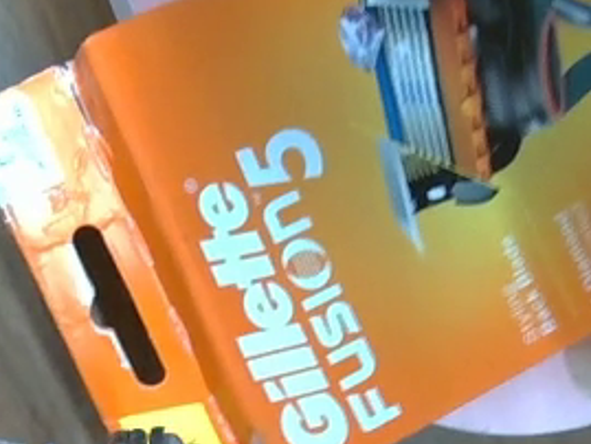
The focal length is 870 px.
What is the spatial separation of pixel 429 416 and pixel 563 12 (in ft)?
0.302

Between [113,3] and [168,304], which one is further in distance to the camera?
[113,3]

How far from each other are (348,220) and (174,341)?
0.142ft

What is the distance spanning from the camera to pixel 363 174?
185 millimetres

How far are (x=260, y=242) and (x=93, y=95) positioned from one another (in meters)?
0.043

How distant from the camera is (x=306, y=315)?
177mm

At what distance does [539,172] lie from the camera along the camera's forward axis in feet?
0.653

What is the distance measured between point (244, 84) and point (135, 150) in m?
0.026

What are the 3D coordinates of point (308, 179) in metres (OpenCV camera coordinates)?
(0.002, -0.008, 0.181)

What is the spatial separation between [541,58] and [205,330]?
0.094 metres

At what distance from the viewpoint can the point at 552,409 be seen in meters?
0.222

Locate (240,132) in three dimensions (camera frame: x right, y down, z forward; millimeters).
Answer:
(-11, -17, 176)

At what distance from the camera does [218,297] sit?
170mm

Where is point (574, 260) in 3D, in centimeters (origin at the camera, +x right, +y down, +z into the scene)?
(6.0, 0.9, 20.0)

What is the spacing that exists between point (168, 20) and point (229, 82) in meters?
0.017

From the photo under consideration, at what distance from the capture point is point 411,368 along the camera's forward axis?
0.183 m

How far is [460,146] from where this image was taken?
19.3 centimetres

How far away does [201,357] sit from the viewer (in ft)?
0.570

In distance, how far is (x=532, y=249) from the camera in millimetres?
196
